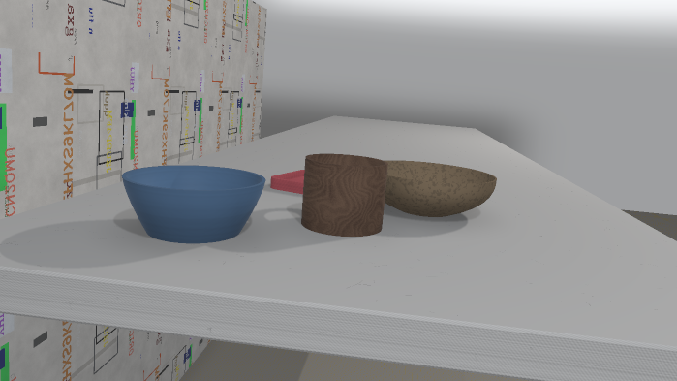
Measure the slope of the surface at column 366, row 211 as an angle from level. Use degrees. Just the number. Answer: 90
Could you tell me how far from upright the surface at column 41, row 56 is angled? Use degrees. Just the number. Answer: 0
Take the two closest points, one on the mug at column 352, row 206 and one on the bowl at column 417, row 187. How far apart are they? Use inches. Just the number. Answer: 0.6
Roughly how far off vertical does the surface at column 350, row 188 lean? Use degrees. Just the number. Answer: 0
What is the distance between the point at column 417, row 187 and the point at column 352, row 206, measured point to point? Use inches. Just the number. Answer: 3.2
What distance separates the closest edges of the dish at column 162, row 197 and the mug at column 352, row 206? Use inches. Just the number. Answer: 1.5
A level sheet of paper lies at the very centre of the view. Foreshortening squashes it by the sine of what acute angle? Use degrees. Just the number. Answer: 11
